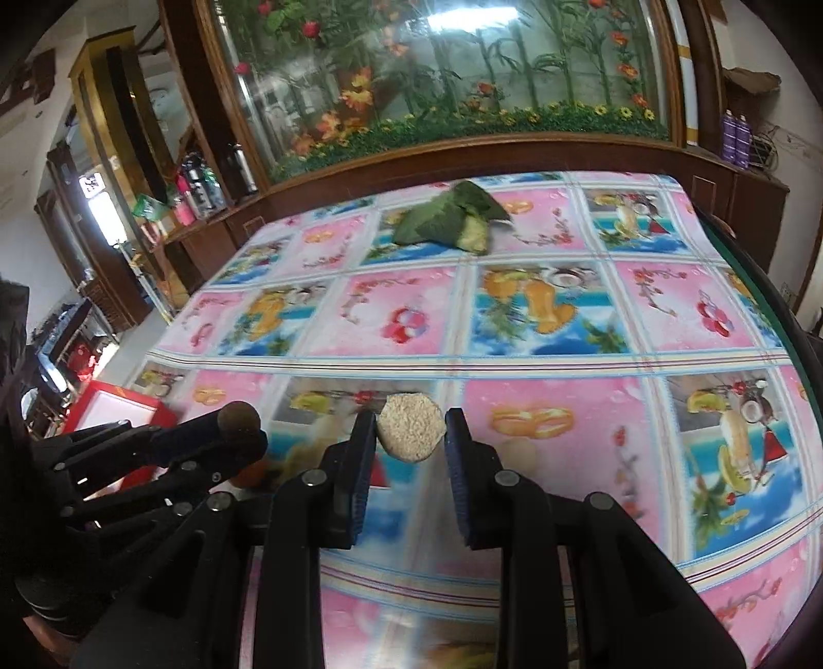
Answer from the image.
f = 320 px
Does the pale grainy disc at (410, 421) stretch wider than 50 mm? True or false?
false
